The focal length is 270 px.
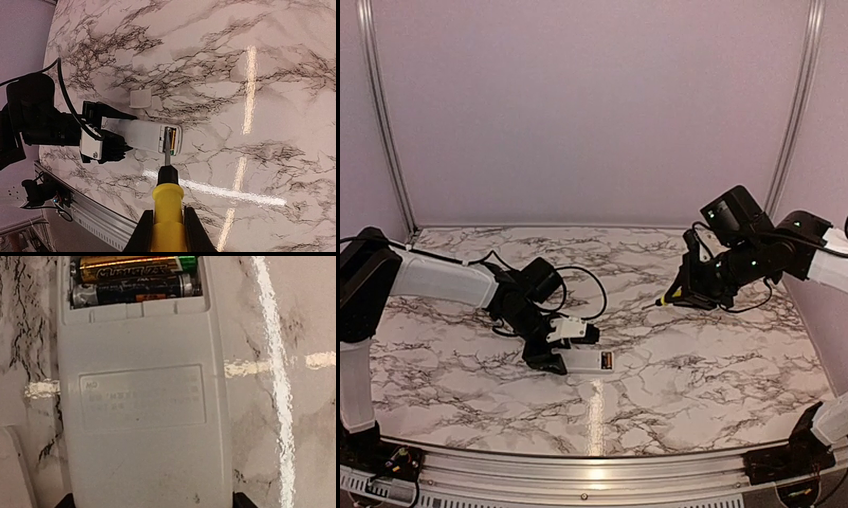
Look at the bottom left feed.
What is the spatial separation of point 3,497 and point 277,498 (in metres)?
0.12

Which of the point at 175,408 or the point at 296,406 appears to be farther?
the point at 296,406

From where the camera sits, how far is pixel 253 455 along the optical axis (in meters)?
0.10

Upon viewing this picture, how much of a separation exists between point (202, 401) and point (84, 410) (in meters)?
0.04

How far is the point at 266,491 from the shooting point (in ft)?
0.33

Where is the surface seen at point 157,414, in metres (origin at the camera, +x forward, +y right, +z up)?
(0.082, -0.003, -0.010)

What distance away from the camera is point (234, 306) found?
0.10 metres

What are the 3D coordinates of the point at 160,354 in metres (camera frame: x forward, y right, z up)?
(0.082, -0.002, 0.008)

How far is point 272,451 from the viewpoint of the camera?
0.10 metres

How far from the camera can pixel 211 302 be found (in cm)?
8.5

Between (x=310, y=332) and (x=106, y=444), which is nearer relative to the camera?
(x=106, y=444)

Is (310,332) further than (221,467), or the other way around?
(310,332)

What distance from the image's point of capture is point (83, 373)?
0.267 ft

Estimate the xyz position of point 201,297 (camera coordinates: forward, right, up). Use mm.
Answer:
(84, 11, 27)

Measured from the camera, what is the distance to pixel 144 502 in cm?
8.0

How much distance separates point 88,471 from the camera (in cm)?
8.0

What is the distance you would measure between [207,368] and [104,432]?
0.121ft

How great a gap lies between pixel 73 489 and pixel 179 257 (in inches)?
3.38

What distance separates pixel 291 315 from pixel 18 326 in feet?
0.37

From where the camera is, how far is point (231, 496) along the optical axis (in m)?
0.08
